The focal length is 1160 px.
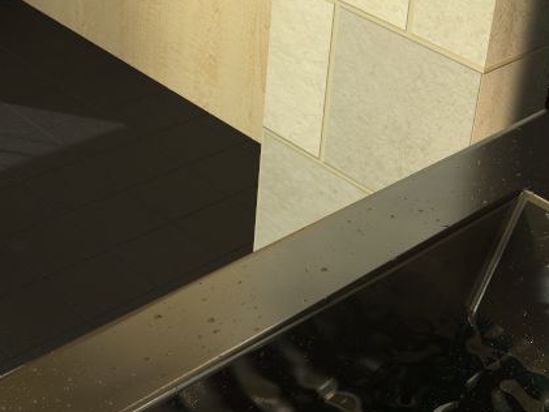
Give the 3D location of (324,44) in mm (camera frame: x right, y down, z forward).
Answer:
(83, -271, 1938)

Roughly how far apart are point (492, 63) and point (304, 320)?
847mm

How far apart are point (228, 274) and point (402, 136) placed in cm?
91

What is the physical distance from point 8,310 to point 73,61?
100 centimetres

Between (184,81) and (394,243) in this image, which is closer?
(394,243)

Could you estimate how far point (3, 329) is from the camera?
2.10 metres

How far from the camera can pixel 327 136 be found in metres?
2.01

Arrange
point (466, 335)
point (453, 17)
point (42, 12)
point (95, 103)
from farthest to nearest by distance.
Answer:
1. point (42, 12)
2. point (95, 103)
3. point (453, 17)
4. point (466, 335)

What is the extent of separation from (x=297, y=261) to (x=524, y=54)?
862 mm

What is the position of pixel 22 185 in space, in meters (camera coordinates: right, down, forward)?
(-0.52, -0.05, 2.48)

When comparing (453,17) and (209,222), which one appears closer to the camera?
(453,17)

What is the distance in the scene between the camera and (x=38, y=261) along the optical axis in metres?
2.27

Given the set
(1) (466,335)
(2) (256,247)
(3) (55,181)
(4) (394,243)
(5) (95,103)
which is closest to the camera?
(4) (394,243)

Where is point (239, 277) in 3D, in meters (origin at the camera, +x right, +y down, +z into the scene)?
(-0.03, 0.06, 1.01)

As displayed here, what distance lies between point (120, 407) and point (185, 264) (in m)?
1.42

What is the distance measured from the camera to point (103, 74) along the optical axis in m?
2.93

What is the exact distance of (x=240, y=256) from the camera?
2.32 metres

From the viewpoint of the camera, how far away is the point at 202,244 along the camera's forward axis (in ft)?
7.71

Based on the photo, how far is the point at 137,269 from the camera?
227cm

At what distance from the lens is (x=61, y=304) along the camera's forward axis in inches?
85.3

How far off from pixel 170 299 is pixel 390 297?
206 mm

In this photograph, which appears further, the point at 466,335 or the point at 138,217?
the point at 138,217

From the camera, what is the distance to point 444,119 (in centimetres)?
179
